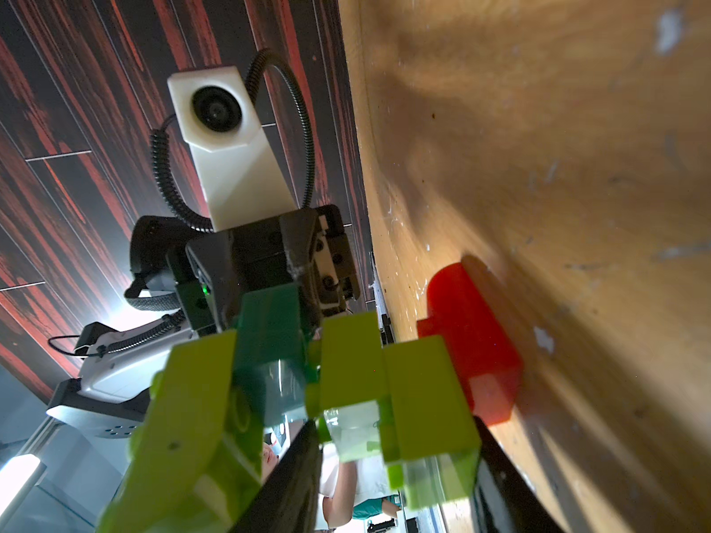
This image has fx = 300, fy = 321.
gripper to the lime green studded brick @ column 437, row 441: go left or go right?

Right.

